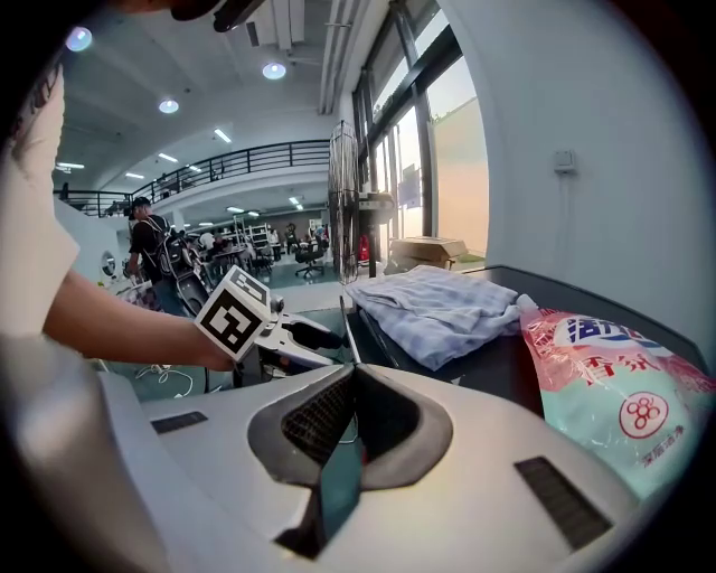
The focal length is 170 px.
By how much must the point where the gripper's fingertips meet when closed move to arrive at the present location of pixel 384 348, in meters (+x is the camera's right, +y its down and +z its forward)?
(0.036, 0.018, 0.069)

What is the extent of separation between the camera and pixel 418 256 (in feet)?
4.176

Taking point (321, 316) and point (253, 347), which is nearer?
point (253, 347)

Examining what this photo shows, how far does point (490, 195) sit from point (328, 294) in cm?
228.3

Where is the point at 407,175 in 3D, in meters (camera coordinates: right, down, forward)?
(0.623, -1.354, 1.863)

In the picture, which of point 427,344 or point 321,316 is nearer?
point 427,344

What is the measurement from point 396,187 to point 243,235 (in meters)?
4.205

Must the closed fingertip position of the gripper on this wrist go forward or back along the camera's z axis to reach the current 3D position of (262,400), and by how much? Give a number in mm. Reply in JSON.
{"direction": "back", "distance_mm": 52}

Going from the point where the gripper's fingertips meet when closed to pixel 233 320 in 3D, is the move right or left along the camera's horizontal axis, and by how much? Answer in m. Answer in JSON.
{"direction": "left", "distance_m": 0.119}

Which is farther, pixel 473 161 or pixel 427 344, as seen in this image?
pixel 473 161

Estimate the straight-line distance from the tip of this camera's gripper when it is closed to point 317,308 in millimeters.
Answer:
2133

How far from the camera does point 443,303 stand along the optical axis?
8.08 inches

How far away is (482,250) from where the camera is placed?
1.130 meters

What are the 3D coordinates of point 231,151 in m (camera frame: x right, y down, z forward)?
(-3.568, -3.705, 3.352)

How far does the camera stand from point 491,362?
12.7 cm

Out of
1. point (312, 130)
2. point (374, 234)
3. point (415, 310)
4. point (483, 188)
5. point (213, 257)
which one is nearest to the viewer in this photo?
point (415, 310)

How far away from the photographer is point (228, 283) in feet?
0.471

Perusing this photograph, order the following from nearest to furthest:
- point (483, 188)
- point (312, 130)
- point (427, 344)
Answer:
point (427, 344), point (483, 188), point (312, 130)

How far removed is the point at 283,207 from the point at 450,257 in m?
4.939

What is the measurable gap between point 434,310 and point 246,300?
0.201 meters

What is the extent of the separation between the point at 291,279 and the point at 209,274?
211.6cm

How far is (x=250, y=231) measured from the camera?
4.164m

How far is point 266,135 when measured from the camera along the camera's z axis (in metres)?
3.449

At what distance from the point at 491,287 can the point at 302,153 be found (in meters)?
5.460

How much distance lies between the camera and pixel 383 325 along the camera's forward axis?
0.665ft

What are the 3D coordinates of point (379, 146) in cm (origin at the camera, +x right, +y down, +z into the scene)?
(38.1, -239.9, 247.0)

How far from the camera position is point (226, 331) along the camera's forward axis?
0.145 meters
